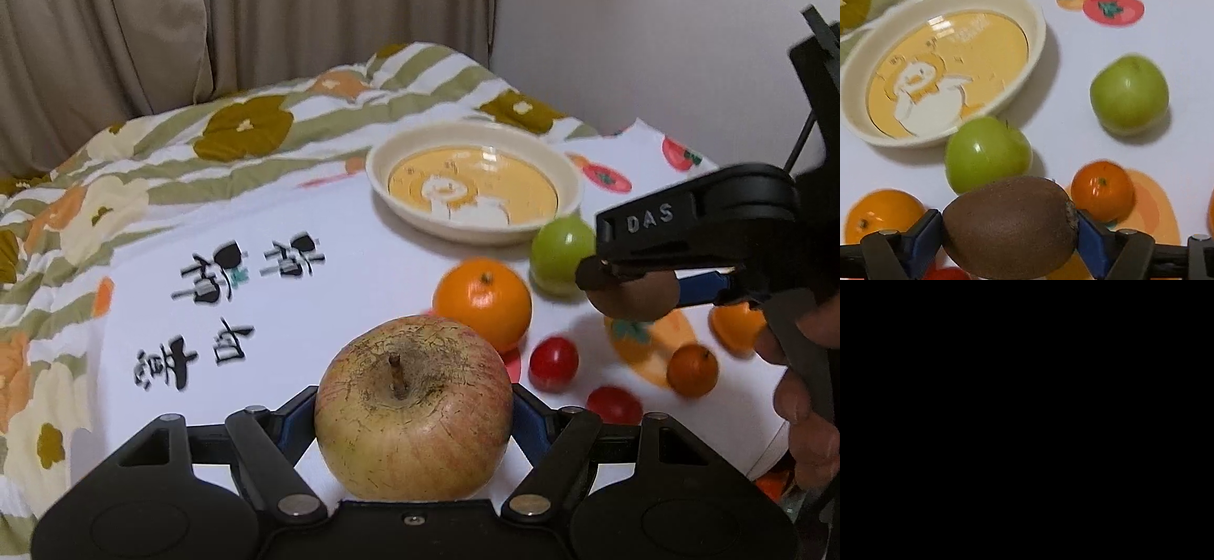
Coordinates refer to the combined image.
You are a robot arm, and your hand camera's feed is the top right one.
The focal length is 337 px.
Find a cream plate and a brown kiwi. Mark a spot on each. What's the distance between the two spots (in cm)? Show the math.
Cream plate: at (851, 103), depth ≈ 28.6 cm
Brown kiwi: at (1010, 229), depth ≈ 12.0 cm
Difference across the image ≈ 15.6 cm
Depth difference = 28.6 - 12.0 = 16.6 cm
Straight-line distance = sqrt(difference across the image^2 + depth difference^2) = sqrt(15.6^2 + 16.6^2) = 22.8 cm
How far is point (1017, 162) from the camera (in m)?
0.195
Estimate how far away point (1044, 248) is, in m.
0.119
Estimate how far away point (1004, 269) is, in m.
0.121
